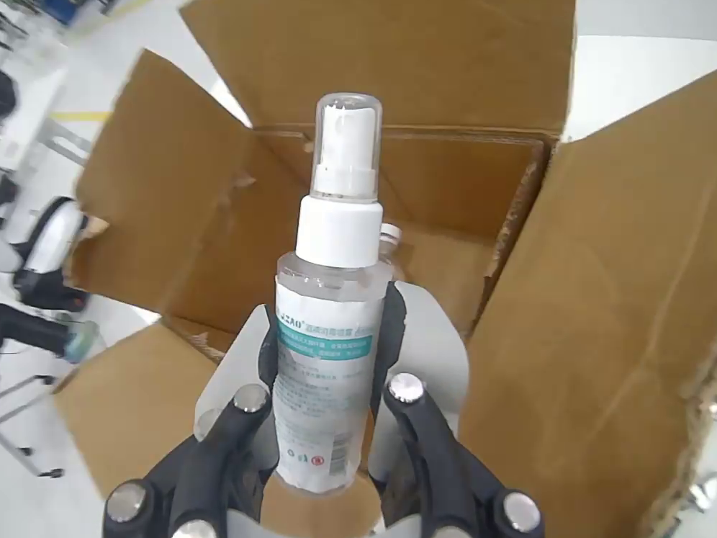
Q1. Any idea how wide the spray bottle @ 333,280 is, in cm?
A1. Approximately 3.4 centimeters

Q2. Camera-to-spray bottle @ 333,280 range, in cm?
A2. Approximately 10.4 centimeters

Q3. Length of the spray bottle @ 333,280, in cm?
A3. Approximately 13.4 centimeters

